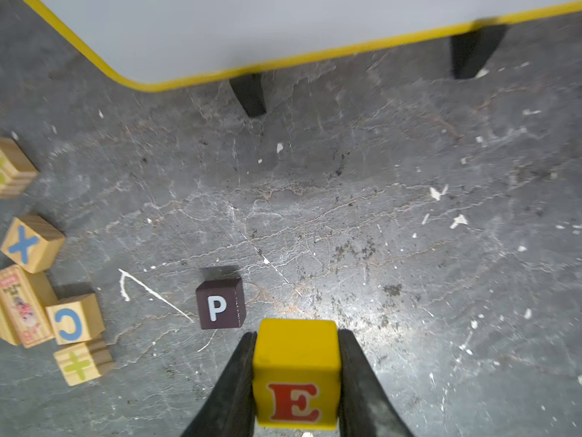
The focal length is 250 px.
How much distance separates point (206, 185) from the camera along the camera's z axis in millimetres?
182

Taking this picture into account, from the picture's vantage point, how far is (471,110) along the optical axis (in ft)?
0.509

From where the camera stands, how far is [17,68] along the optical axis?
0.598 feet

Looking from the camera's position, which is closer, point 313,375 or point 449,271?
point 313,375

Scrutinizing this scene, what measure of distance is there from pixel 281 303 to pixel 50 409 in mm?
229

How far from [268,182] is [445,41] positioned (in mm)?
142

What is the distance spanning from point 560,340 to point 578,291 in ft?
0.117

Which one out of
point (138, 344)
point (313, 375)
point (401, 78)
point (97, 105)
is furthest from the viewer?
point (138, 344)

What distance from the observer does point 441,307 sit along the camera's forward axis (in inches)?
7.03

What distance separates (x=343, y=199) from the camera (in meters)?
0.173

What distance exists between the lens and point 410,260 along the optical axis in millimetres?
175

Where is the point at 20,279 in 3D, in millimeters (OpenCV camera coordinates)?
(-204, 43, 194)

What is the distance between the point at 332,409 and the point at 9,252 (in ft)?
0.820

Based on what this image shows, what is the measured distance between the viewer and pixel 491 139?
0.514ft

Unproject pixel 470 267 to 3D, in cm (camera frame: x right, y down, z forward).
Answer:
(12.7, 3.2, 17.2)

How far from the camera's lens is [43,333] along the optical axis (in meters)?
0.200

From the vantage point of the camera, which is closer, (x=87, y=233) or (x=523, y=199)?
(x=523, y=199)

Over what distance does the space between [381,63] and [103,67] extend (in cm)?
16.6

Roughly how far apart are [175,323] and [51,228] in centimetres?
11.6

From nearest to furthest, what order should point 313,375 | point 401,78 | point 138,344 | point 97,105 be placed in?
point 313,375
point 401,78
point 97,105
point 138,344

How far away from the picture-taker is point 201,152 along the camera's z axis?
0.178 m

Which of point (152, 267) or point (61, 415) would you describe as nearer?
point (152, 267)

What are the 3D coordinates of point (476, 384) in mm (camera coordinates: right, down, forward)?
(139, 116, 185)
